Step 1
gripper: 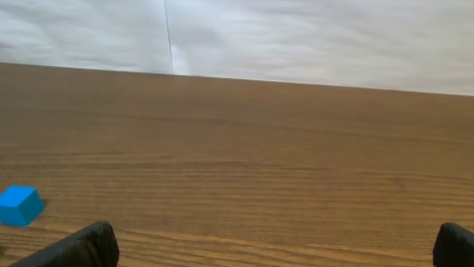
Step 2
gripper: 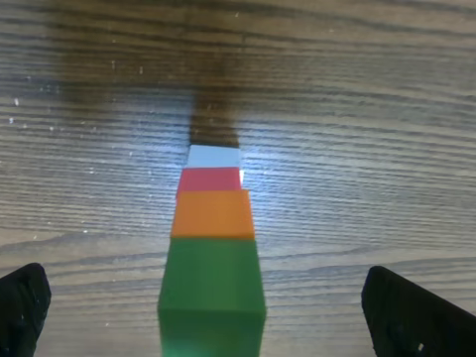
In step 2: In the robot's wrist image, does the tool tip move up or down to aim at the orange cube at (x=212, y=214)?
Up

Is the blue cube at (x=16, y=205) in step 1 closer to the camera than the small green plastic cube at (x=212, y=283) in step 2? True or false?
False

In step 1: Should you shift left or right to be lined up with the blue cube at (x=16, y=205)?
Left

